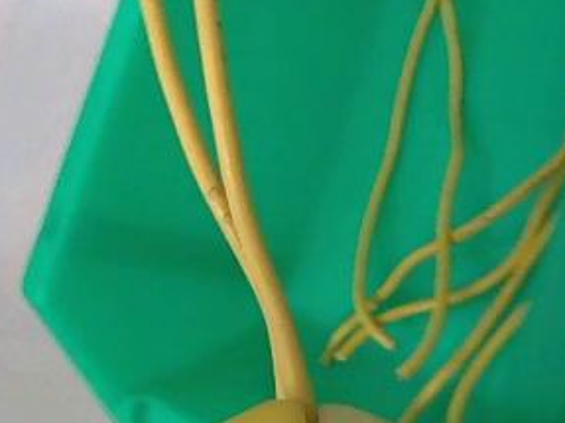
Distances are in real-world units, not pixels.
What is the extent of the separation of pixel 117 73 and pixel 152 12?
1.6 cm

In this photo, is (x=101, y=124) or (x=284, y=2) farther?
(x=284, y=2)

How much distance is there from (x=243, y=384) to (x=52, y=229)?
2.66 inches

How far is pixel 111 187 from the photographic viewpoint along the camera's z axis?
16.7 cm

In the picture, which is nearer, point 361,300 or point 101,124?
point 101,124

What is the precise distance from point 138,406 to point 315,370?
4.9 cm

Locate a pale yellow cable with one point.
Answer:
(215, 75)

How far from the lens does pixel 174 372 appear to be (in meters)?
0.19

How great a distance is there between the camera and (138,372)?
18.5 cm

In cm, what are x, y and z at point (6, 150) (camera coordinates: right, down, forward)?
(-11.9, -2.7, 33.7)

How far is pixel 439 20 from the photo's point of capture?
7.97 inches

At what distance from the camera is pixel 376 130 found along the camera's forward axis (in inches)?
8.24

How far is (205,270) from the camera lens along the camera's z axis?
0.627 ft

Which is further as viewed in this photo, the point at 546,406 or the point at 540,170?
the point at 540,170

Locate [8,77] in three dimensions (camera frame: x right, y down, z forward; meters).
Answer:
(-0.123, -0.060, 0.348)

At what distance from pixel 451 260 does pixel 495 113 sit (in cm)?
3.8

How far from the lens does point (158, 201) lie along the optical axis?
176mm

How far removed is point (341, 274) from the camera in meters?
0.21
